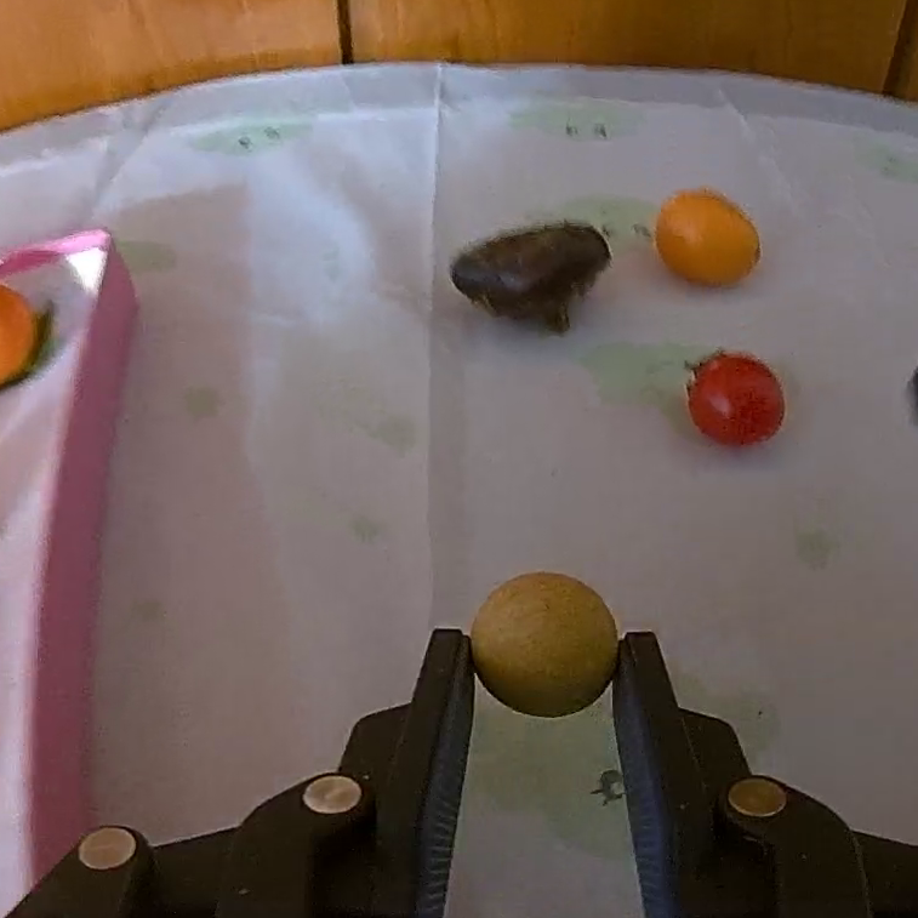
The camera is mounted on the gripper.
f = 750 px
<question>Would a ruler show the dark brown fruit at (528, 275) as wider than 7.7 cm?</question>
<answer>no</answer>
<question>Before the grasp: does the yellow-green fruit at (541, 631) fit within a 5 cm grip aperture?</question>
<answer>yes</answer>
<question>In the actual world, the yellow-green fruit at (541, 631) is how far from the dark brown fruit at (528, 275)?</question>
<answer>about 14.3 cm</answer>
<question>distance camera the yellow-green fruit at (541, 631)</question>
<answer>about 10.7 cm</answer>
